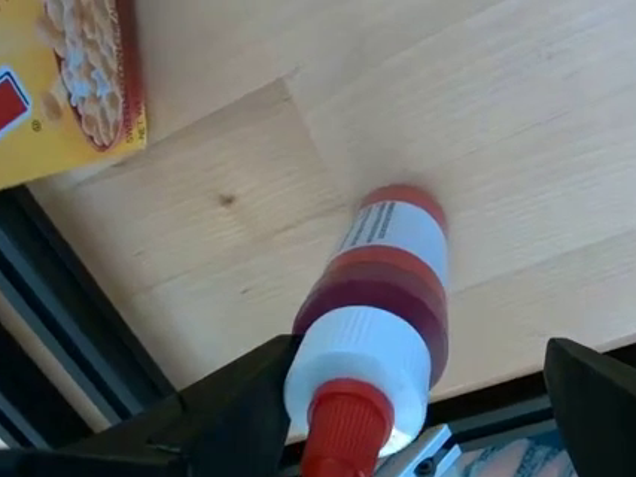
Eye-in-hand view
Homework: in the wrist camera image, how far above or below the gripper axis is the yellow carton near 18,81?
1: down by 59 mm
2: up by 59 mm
2
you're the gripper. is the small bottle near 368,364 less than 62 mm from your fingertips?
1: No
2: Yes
2
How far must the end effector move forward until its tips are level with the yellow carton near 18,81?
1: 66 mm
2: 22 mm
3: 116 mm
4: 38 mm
2
